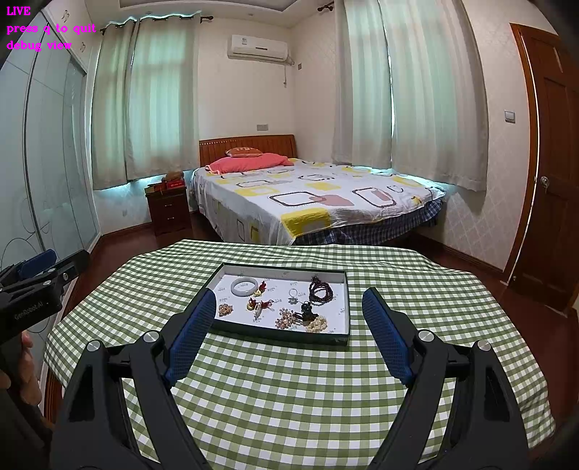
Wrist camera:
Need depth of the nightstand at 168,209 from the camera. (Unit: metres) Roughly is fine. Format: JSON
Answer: {"result_m": 2.1}
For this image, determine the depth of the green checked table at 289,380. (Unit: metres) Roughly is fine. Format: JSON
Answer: {"result_m": 0.3}
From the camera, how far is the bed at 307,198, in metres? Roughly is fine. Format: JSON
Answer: {"result_m": 1.1}
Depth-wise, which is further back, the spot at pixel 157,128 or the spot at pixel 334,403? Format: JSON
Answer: {"result": "spot at pixel 157,128"}
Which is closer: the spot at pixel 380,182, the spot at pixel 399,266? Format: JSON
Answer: {"result": "spot at pixel 399,266"}
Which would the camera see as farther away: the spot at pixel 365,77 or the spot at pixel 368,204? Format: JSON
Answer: {"result": "spot at pixel 365,77"}
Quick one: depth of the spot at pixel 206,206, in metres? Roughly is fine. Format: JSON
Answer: {"result_m": 1.9}
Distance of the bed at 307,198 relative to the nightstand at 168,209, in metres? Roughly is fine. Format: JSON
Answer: {"result_m": 1.8}
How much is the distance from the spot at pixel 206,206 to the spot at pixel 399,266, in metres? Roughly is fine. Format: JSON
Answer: {"result_m": 1.7}
